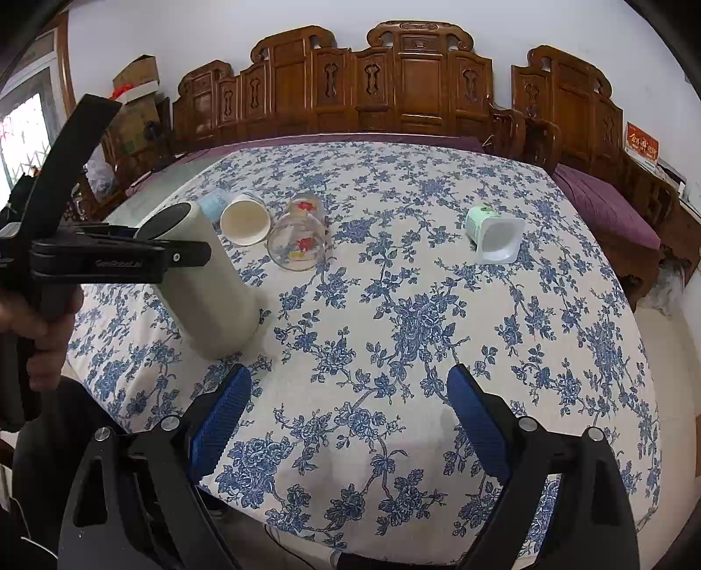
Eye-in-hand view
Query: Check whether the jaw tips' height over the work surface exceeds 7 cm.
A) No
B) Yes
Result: B) Yes
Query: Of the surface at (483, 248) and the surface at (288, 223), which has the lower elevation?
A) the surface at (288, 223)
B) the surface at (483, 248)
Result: B) the surface at (483, 248)
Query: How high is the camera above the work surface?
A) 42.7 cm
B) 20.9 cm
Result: B) 20.9 cm
